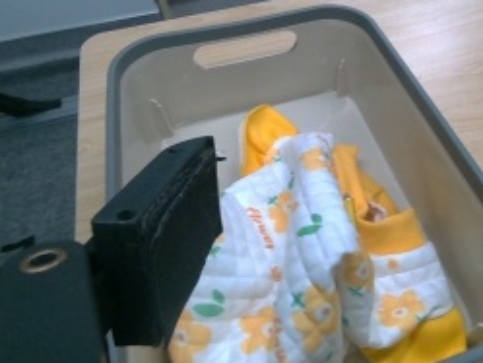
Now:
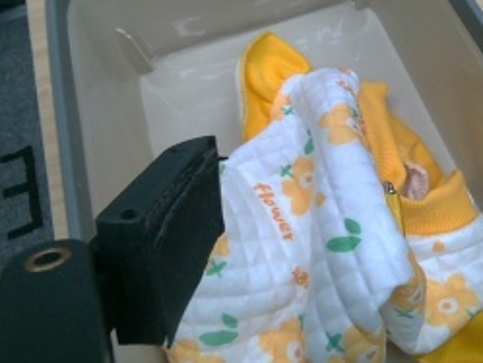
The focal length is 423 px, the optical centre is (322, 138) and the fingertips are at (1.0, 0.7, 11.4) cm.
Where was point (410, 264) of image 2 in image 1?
[357, 243]
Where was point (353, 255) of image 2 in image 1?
[315, 236]
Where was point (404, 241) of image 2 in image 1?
[354, 229]
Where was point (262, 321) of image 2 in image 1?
[244, 305]
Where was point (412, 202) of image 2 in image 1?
[369, 224]
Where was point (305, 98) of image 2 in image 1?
[291, 148]
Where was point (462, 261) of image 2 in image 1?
[414, 279]
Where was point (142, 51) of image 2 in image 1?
[167, 118]
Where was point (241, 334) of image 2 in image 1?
[226, 312]
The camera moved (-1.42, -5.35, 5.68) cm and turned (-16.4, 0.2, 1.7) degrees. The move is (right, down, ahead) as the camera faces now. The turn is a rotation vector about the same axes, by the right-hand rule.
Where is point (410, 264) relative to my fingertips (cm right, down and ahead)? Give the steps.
In image 1: (357, 243)
Lens distortion: small
Corrected for the turn = (357, 243) rotated by (16.4, -0.2, -1.7) degrees = (356, 119)
Shift in y = 119 − 264 = -145 px
Pixels from centre = 119 − 138 = -19 px
Depth = (focal length × move down − pixels from centre × move ahead) ÷ shift = (423 × (-5.35) − (-19) × 5.68) ÷ (-145) = (-2263.05 − (-107.92)) ÷ (-145) = -2155.13 ÷ (-145) = 14.9 cm
Right of the camera = (x − centre x) × depth ÷ focal length = (410 − 322) × 14.9 ÷ 423 = 3.1 cm
Down from the camera = (y − centre y) × depth ÷ focal length = (264 − 138) × 14.9 ÷ 423 = 4.4 cm
Offset = (right, down, depth) − fingertips = (3.1, 4.4, 14.9) − (1.0, 0.7, 11.4) = (2.1, 3.7, 3.5) cm
Between the fingers? no
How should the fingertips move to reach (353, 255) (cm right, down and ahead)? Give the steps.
In image 1: (315, 236)
Lens distortion: small
Corrected for the turn = (315, 236) rotated by (16.4, -0.2, -1.7) degrees = (315, 113)
Shift in y = 113 − 255 = -142 px
Pixels from centre = 113 − 138 = -25 px
Depth = (focal length × move down − pixels from centre × move ahead) ÷ shift = (423 × (-5.35) − (-25) × 5.68) ÷ (-142) = (-2263.05 − (-142)) ÷ (-142) = -2121.05 ÷ (-142) = 14.9 cm
Right of the camera = (x − centre x) × depth ÷ focal length = (353 − 322) × 14.9 ÷ 423 = 1.1 cm
Down from the camera = (y − centre y) × depth ÷ focal length = (255 − 138) × 14.9 ÷ 423 = 4.1 cm
Offset = (right, down, depth) − fingertips = (1.1, 4.1, 14.9) − (1.0, 0.7, 11.4) = (0.1, 3.4, 3.5) cm
Between the fingers? no
